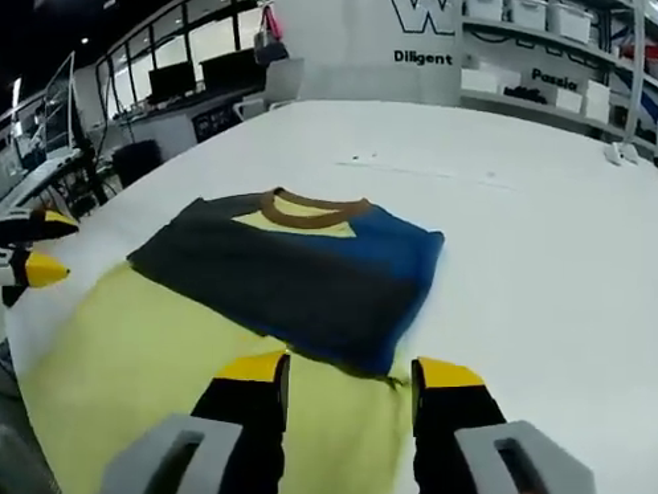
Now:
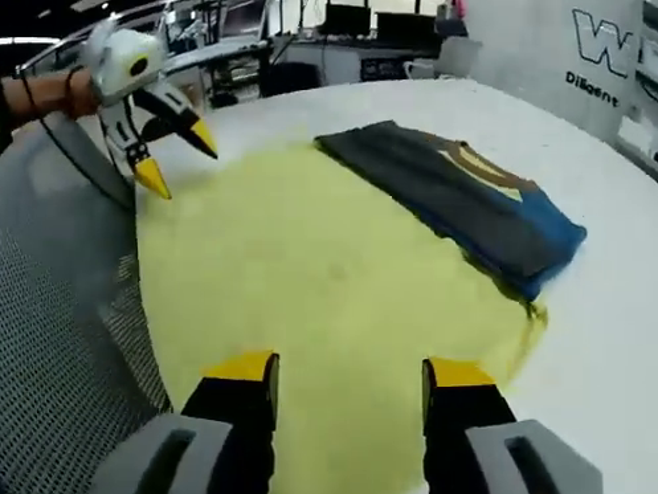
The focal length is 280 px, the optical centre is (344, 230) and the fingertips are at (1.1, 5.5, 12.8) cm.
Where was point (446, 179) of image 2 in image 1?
[262, 255]
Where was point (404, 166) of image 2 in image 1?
[216, 259]
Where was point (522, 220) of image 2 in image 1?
[357, 266]
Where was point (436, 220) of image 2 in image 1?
[255, 319]
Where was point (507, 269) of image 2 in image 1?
[346, 351]
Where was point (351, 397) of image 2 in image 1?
out of view
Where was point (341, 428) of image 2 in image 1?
out of view
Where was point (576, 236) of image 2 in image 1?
[432, 247]
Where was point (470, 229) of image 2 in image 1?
[293, 315]
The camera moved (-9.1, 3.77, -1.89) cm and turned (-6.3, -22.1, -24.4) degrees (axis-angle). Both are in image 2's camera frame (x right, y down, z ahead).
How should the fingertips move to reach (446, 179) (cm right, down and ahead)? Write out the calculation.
Match in image 1: (262, 255)
Lens distortion: too large to triangulate
Estimated depth ≈ 29.3 cm
Right of the camera ≈ 11.4 cm
Down from the camera ≈ -5.7 cm
From the fingertips = (right, down, depth) - fingertips = (11.4, -5.7, 29.3) - (1.1, 5.5, 12.8) = (10.3, -11.2, 16.5) cm
Between the fingers? no
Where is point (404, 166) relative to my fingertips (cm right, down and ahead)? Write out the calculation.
Match in image 1: (216, 259)
Lens distortion: too large to triangulate
Estimated depth ≈ 31.6 cm
Right of the camera ≈ 7.0 cm
Down from the camera ≈ -7.5 cm
From the fingertips = (right, down, depth) - fingertips = (7.0, -7.5, 31.6) - (1.1, 5.5, 12.8) = (5.9, -13.0, 18.8) cm
Between the fingers? no
